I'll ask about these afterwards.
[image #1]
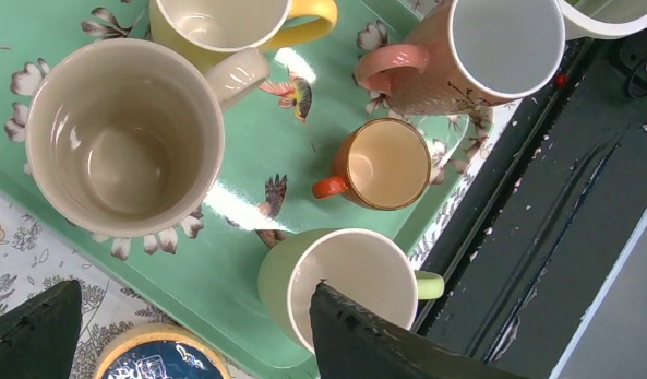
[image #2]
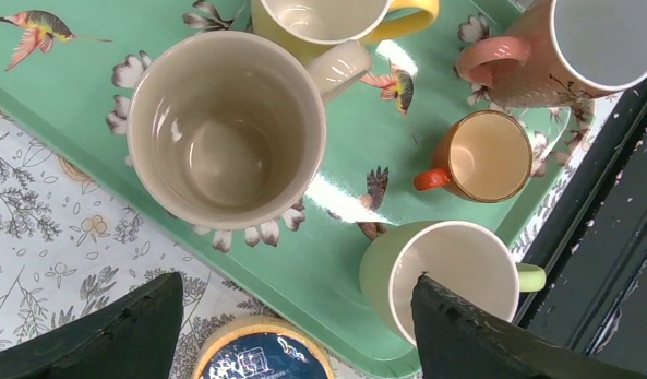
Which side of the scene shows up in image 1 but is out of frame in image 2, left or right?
Right

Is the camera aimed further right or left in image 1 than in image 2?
Right

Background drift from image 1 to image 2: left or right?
Right

